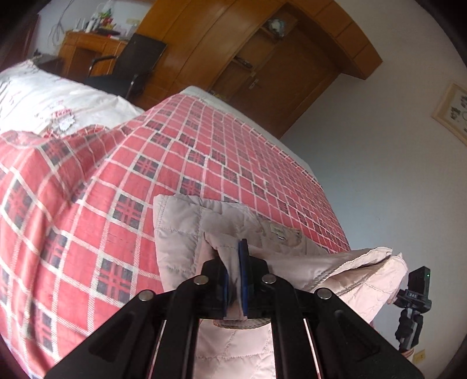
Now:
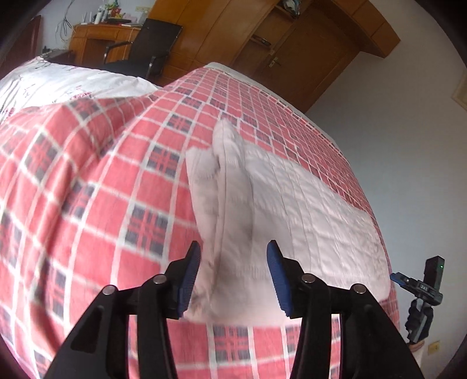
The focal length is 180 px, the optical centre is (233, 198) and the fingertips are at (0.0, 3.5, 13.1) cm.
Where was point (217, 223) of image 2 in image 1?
[177, 278]
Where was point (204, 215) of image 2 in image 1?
[166, 270]
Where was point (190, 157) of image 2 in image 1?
[154, 207]
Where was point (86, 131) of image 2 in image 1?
[57, 177]
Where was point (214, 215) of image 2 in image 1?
[175, 271]
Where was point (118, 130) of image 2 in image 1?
[88, 171]
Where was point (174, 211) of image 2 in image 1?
[138, 264]
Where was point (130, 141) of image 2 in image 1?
[97, 189]
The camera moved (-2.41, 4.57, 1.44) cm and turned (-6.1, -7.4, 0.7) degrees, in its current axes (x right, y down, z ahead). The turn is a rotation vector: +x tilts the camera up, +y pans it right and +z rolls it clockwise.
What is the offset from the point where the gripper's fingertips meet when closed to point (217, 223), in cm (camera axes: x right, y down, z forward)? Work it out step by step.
Match in image 1: (177, 278)
Lens distortion: too large to triangulate
Depth ≈ 20.1 cm
Right of the camera = (x - centre x) × depth / focal length = (217 - 233) × 20.1 / 180 = -1.8 cm
Down from the camera = (y - centre y) × depth / focal length = (223 - 198) × 20.1 / 180 = 2.8 cm
From the fingertips = (right, down, depth) - fingertips = (-1.8, 2.8, 20.1) - (0.0, 3.5, 13.1) = (-1.8, -0.7, 7.0) cm
Is that point where the fingertips would close? no
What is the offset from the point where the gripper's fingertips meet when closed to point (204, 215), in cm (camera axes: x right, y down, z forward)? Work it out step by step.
Match in image 1: (166, 270)
Lens distortion: too large to triangulate
Depth ≈ 20.3 cm
Right of the camera = (x - centre x) × depth / focal length = (204 - 233) × 20.3 / 180 = -3.3 cm
Down from the camera = (y - centre y) × depth / focal length = (215 - 198) × 20.3 / 180 = 1.9 cm
From the fingertips = (right, down, depth) - fingertips = (-3.3, 1.9, 20.3) - (0.0, 3.5, 13.1) = (-3.3, -1.6, 7.2) cm
Is that point where the fingertips would close? no
